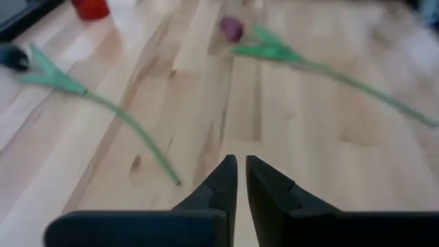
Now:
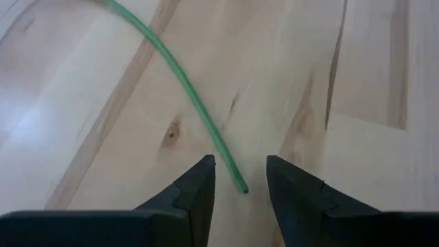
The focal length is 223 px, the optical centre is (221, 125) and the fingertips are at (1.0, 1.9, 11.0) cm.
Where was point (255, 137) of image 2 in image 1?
[183, 157]
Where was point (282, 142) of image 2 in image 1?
[198, 157]
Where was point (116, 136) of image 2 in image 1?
[103, 169]
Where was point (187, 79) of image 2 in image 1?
[143, 132]
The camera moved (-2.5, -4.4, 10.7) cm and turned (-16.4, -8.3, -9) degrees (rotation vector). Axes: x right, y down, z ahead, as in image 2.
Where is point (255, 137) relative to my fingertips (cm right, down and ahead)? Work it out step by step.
In image 1: (183, 157)
Lens distortion: small
Corrected for the turn = (183, 157) rotated by (16.4, 8.3, 9) degrees = (216, 89)
Shift in y = 89 - 137 = -48 px
Pixels from centre = 89 - 125 = -36 px
Depth = (focal length * move down - pixels from centre * move ahead) / shift = (223 * (-4.4) - (-36) * 10.7) / (-48) = (-981.2 - (-385.2)) / (-48) = -596 / (-48) = 12.4 cm
Right of the camera = (x - centre x) * depth / focal length = (255 - 221) * 12.4 / 223 = 1.9 cm
Down from the camera = (y - centre y) * depth / focal length = (137 - 125) * 12.4 / 223 = 0.7 cm
Offset = (right, down, depth) - fingertips = (1.9, 0.7, 12.4) - (1.0, 1.9, 11.0) = (0.9, -1.2, 1.4) cm
Between the fingers? no
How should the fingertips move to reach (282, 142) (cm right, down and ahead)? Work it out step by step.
In image 1: (198, 157)
Lens distortion: small
Corrected for the turn = (198, 157) rotated by (16.4, 8.3, 9) degrees = (231, 91)
Shift in x = 231 - 282 = -51 px
Pixels from centre = 231 - 221 = 10 px
Depth = (focal length * move right - pixels from centre * move ahead) / shift = (223 * (-2.5) - 10 * 10.7) / (-51) = (-557.5 - 107) / (-51) = -664.5 / (-51) = 13.0 cm
Right of the camera = (x - centre x) * depth / focal length = (282 - 221) * 13.0 / 223 = 3.6 cm
Down from the camera = (y - centre y) * depth / focal length = (142 - 125) * 13.0 / 223 = 1.0 cm
Offset = (right, down, depth) - fingertips = (3.6, 1.0, 13.0) - (1.0, 1.9, 11.0) = (2.6, -0.9, 2.0) cm
Between the fingers? no
